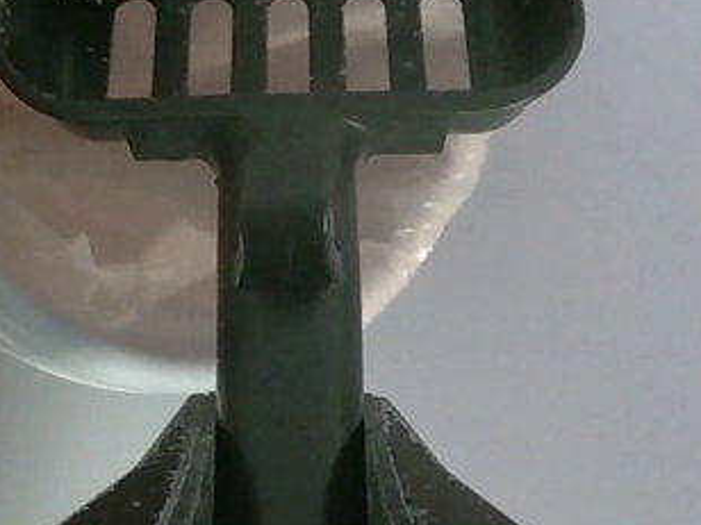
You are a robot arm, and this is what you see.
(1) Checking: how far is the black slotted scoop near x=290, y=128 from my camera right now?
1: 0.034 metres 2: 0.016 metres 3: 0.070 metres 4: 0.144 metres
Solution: 4
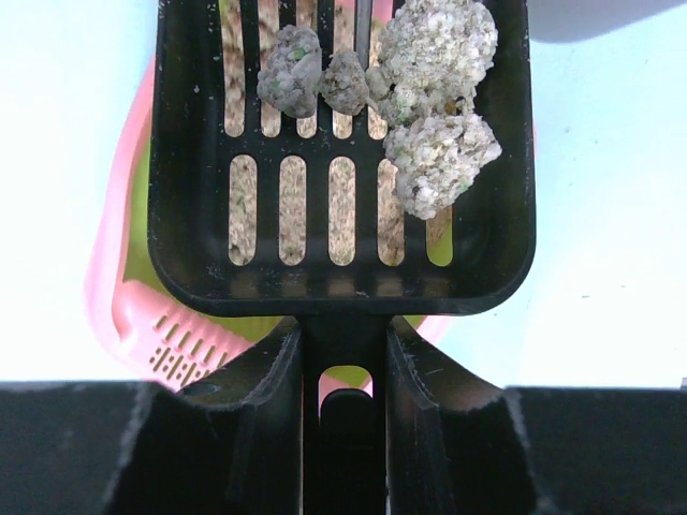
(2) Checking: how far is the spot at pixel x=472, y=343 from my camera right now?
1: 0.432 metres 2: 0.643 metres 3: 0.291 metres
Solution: 1
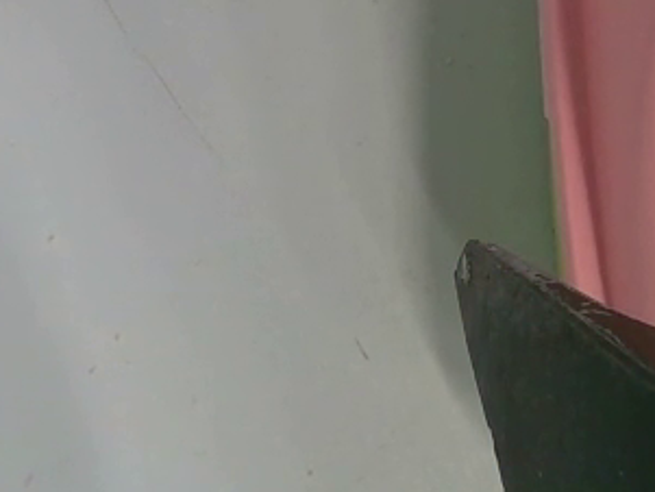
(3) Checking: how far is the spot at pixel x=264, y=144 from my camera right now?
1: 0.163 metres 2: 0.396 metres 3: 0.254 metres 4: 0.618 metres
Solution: 2
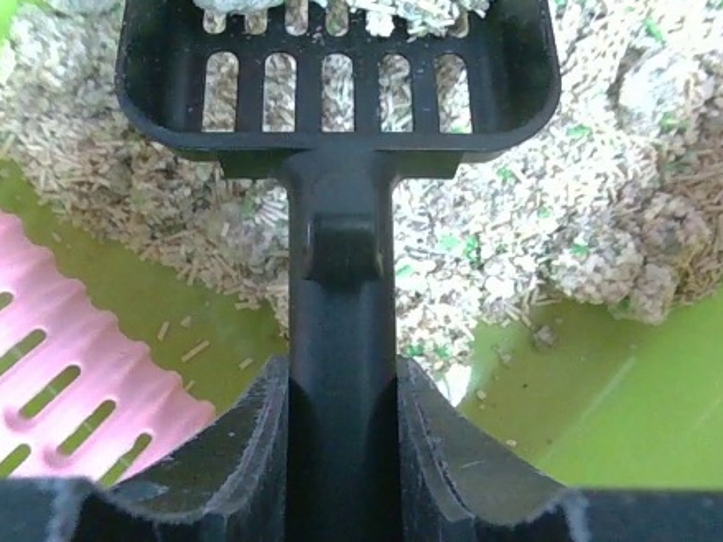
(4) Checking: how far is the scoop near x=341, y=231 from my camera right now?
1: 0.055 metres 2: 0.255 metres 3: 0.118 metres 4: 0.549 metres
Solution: 3
